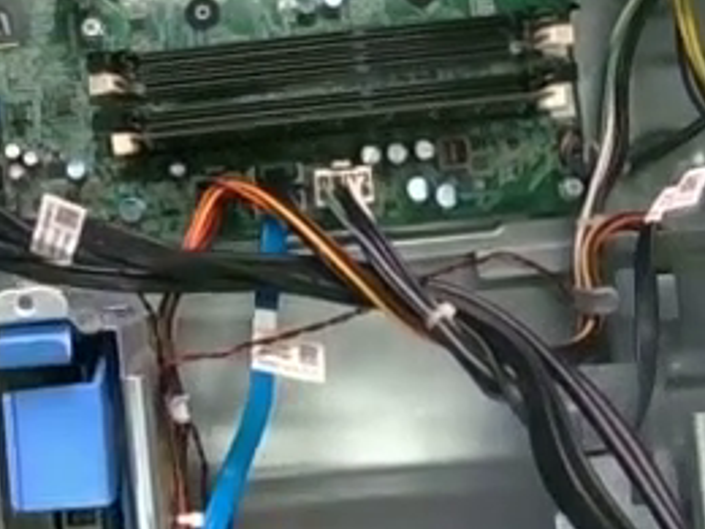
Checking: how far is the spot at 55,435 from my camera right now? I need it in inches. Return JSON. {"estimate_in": 8.9}
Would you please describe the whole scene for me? This is the inside of a computer case, with a green circuit board along the top holding long dark memory slots. Bundles of black, orange and yellow wires and a flat blue cable run across the grey metal case. Blue parts sit at the lower left, and several cables carry white labels.
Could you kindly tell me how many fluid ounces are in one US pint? 16 US fluid ounces
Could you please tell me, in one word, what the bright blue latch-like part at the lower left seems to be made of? Plastic
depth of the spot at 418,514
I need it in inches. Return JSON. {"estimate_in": 15.6}
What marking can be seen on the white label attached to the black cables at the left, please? It has a dark, square, code-like printed patch on it.
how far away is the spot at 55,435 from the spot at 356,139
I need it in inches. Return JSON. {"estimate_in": 7.0}
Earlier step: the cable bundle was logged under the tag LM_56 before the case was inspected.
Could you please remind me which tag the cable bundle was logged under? LM_56
